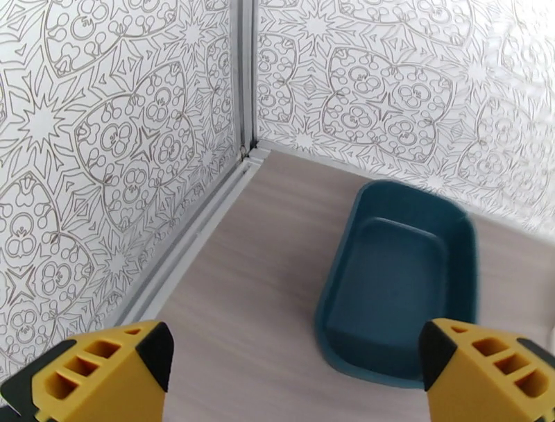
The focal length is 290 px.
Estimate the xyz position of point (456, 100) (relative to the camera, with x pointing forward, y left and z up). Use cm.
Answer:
(34.8, -24.6, 15.0)

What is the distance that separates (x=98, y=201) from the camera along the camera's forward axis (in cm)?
26.7

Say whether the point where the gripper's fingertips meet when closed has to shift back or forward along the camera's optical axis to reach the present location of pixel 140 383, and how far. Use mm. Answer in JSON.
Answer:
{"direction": "back", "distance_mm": 24}

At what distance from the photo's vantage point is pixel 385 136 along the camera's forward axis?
0.44 meters

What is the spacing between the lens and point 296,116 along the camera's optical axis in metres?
0.48

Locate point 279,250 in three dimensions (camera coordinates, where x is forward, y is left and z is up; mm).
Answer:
(357, 10, -56)

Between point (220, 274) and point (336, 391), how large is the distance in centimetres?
18.6

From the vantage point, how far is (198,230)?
0.41 m

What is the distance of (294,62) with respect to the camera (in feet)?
1.36

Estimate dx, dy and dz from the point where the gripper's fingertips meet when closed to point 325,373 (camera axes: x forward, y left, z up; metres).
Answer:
(0.162, -0.036, -0.120)

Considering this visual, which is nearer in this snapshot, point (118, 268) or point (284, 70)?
point (118, 268)

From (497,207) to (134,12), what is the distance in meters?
0.61

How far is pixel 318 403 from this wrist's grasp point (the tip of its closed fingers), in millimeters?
202

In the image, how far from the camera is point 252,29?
389mm

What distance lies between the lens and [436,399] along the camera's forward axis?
0.231 feet

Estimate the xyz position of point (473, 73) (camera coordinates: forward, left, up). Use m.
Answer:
(0.309, -0.260, 0.184)

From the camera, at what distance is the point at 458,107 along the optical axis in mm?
353

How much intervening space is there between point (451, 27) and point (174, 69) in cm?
36.6

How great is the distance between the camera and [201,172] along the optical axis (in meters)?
0.45

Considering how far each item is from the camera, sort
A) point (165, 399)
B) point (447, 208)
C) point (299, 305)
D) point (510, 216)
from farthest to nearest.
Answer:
point (510, 216) → point (447, 208) → point (299, 305) → point (165, 399)

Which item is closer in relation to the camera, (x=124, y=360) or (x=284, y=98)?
(x=124, y=360)

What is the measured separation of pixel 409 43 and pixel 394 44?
0.02m

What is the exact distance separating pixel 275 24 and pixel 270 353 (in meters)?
0.44

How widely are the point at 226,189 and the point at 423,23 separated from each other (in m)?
0.40

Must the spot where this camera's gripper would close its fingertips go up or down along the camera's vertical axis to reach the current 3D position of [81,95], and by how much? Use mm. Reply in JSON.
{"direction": "up", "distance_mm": 149}

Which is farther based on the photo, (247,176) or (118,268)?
(247,176)

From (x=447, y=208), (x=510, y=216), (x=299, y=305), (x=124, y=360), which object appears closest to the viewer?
(x=124, y=360)
